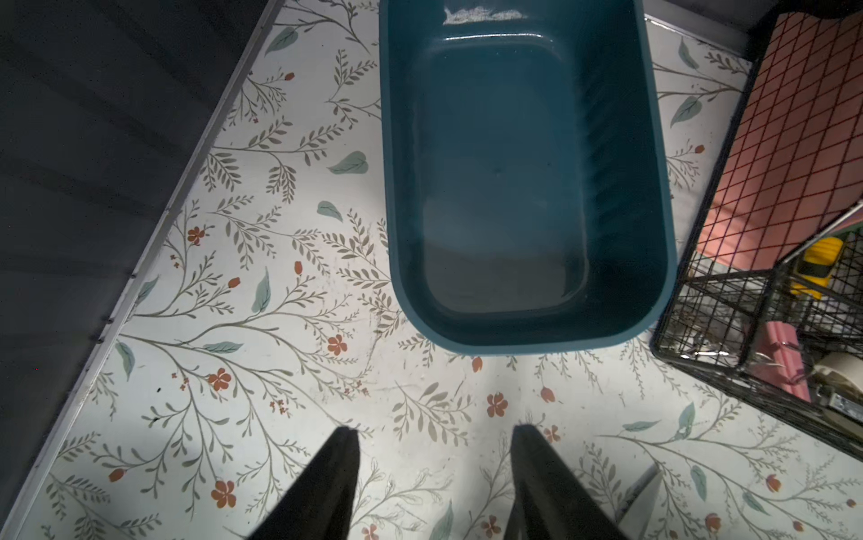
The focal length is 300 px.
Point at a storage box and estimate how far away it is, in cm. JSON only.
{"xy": [607, 139], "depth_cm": 21.9}
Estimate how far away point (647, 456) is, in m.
0.22
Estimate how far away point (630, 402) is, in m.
0.23
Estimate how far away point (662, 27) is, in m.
0.26
